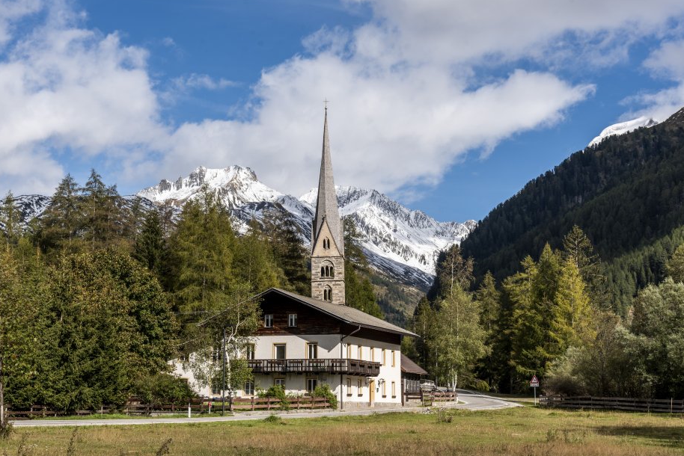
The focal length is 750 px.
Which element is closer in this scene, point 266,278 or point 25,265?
point 25,265

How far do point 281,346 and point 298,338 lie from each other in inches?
62.5

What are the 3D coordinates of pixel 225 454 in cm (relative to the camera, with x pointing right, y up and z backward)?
(-330, -644, -2129)

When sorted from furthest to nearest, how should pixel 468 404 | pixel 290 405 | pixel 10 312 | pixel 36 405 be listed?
pixel 468 404 > pixel 290 405 > pixel 36 405 > pixel 10 312

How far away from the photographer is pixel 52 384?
41.0 meters

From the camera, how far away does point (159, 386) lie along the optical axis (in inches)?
1834

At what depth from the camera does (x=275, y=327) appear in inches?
2300

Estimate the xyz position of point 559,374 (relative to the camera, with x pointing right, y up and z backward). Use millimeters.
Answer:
(16798, -11370, -58559)

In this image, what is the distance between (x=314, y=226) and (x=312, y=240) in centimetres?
220

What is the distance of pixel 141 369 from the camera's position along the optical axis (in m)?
48.2

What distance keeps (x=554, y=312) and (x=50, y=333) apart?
1889 inches

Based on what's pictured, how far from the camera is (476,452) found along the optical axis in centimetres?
2222

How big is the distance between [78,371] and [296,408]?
597 inches

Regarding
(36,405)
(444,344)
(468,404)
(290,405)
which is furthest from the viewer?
(444,344)

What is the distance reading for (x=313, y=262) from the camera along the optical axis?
75.8m

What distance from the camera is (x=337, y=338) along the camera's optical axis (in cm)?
5676

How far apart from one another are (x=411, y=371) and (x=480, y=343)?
25.5ft

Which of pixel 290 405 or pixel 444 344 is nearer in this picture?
pixel 290 405

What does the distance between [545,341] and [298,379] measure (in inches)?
1153

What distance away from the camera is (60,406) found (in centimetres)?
4138

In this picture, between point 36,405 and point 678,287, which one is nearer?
point 36,405

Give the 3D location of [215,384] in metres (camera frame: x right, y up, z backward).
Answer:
(-8.01, -9.96, -47.73)

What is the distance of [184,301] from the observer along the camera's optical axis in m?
62.9
